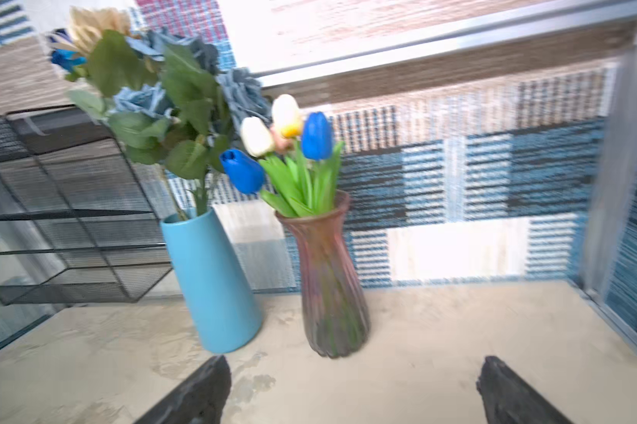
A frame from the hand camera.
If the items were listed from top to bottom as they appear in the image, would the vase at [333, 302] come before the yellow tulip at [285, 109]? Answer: no
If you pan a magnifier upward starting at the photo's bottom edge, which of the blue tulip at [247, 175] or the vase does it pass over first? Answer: the vase
